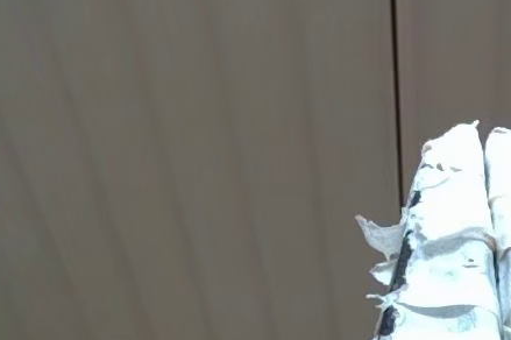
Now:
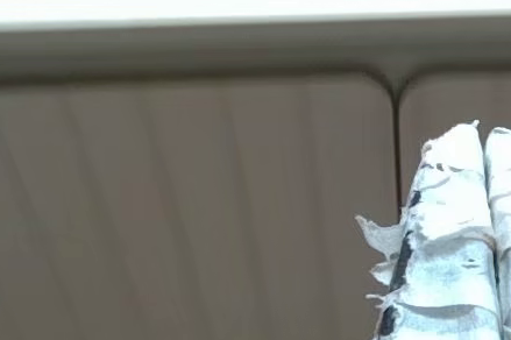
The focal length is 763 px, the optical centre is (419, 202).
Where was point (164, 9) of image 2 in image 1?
out of view
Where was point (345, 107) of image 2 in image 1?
out of view
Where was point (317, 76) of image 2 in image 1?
out of view
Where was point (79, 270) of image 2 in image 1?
out of view
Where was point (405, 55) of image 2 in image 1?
out of view
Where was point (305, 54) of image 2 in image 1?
out of view
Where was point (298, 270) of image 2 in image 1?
out of view
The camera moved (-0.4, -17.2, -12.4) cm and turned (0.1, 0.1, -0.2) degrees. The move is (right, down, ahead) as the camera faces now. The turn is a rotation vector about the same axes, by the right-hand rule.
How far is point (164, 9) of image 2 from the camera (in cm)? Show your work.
Match in image 1: out of view, so can't triangulate
Depth by eye ≈ 42.0 cm
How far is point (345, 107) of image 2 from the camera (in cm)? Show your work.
Match in image 1: out of view, so can't triangulate
Depth by eye ≈ 43.6 cm
